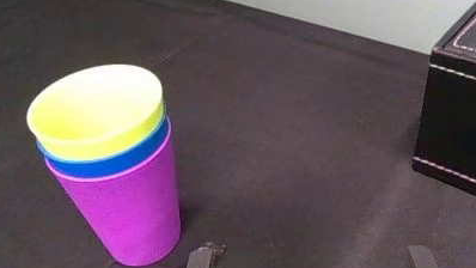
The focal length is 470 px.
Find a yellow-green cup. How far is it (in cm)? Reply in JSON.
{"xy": [98, 111], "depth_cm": 25.0}
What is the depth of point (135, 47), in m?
0.48
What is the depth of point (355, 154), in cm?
33.7
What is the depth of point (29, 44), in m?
0.50
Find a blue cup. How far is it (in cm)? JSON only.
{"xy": [111, 165], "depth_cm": 21.4}
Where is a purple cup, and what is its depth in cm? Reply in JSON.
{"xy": [129, 207], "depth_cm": 23.3}
